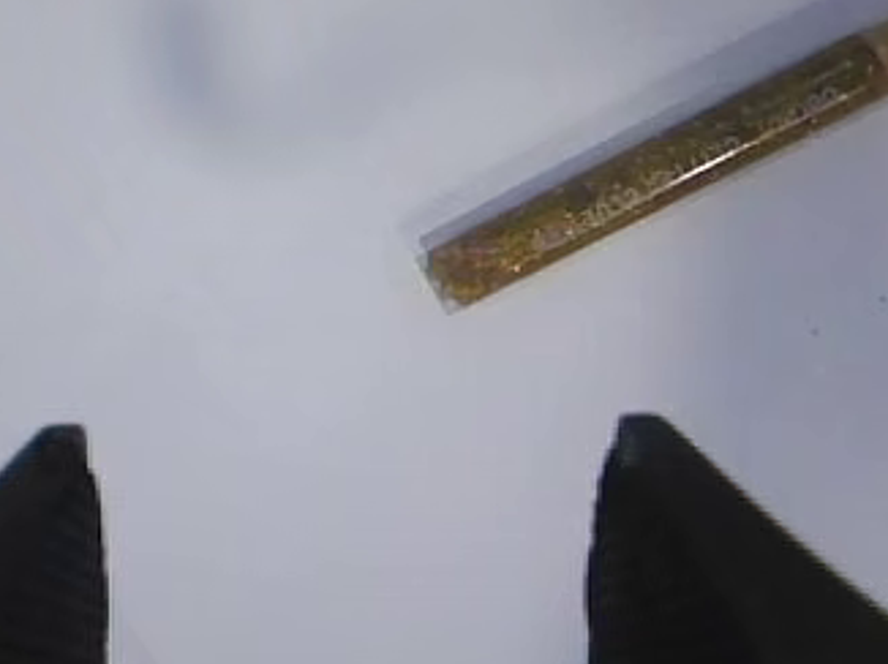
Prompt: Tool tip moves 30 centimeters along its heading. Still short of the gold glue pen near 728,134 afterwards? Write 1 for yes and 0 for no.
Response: 0

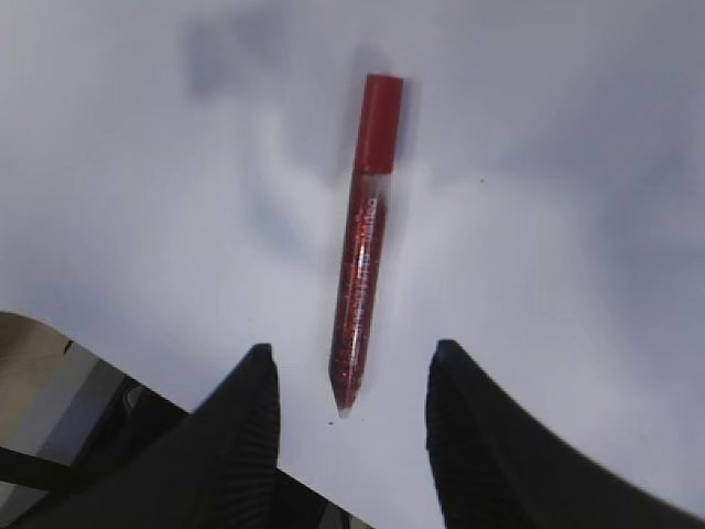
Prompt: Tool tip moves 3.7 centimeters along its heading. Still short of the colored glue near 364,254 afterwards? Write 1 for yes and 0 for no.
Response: 1

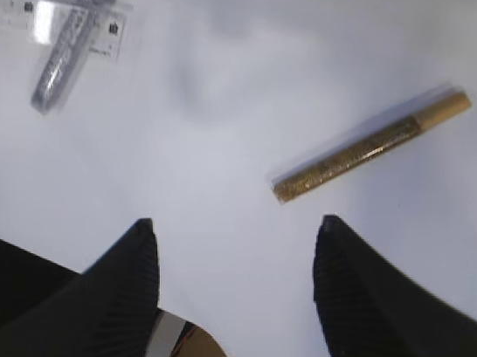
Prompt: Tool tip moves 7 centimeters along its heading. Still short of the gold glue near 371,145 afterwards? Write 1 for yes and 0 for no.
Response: 1

